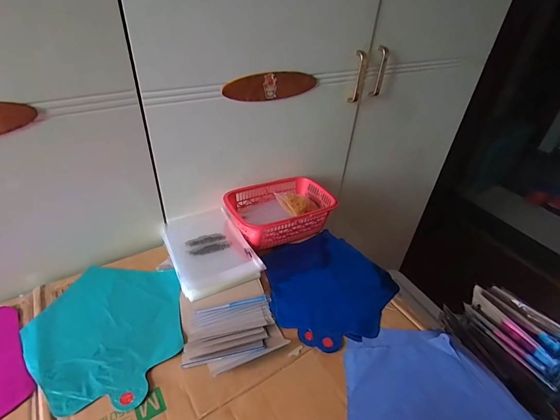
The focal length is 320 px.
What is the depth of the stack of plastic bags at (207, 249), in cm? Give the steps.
Opposite edges: (181, 289), (261, 260)
Physical span: about 16.1 cm
Span in pixels = sqrt((261 - 181)^2 + (289 - 260)^2) = 85 px
Distance = focal length * physical span / span in pixels = 320 * 16.1 / 85 = 60.6 cm
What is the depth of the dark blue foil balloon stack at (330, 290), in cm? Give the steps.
Opposite edges: (264, 254), (379, 332)
Physical span: about 25.3 cm
Span in pixels = sqrt((379 - 264)^2 + (332 - 254)^2) = 139 px
Distance = focal length * physical span / span in pixels = 320 * 25.3 / 139 = 58.2 cm
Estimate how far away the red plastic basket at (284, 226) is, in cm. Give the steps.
Opposite edges: (234, 223), (334, 198)
Physical span: about 22.1 cm
Span in pixels = sqrt((334 - 234)^2 + (223 - 198)^2) = 103 px
Distance = focal length * physical span / span in pixels = 320 * 22.1 / 103 = 68.7 cm
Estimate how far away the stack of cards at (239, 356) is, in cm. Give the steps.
Opposite edges: (182, 368), (272, 319)
Physical span: about 15.1 cm
Span in pixels = sqrt((272 - 182)^2 + (368 - 319)^2) = 102 px
Distance = focal length * physical span / span in pixels = 320 * 15.1 / 102 = 47.4 cm
